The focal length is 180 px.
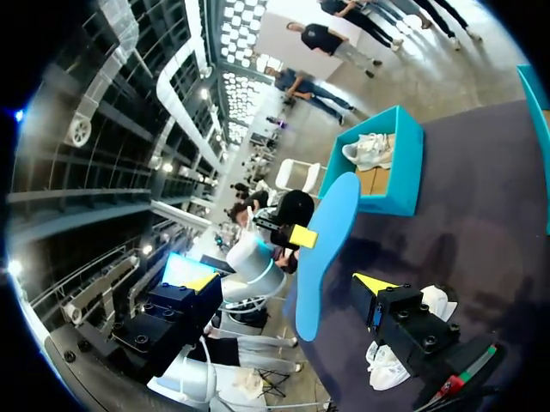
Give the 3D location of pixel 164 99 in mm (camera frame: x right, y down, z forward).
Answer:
(-3256, -2979, 3292)

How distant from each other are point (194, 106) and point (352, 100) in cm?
563.6

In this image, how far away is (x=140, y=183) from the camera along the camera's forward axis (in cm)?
442.7

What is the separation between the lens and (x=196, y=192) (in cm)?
697.6

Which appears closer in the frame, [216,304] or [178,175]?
[216,304]

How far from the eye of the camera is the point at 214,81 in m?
5.41

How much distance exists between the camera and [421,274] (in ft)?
1.09

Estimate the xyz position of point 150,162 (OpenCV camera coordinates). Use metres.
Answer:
(-4.325, -1.538, 4.406)

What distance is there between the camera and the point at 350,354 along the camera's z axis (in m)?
0.41

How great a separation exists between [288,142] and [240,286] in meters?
6.53

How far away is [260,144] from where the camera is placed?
7156 mm

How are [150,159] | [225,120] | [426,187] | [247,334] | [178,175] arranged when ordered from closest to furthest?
[426,187] → [247,334] → [150,159] → [178,175] → [225,120]

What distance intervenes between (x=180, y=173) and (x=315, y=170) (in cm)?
624.3

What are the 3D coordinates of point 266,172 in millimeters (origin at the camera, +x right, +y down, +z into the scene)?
(-827, -1561, 7284)

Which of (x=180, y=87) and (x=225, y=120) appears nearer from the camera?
(x=180, y=87)

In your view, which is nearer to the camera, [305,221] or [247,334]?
[305,221]

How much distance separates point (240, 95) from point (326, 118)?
14.985 ft

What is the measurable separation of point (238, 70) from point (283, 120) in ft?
9.56

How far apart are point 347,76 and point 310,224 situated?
186.48 inches

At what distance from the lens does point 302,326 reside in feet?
0.82

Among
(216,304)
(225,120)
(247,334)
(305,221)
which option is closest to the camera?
(216,304)

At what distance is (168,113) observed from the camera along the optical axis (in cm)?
407.3

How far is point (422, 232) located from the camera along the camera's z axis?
0.37 metres
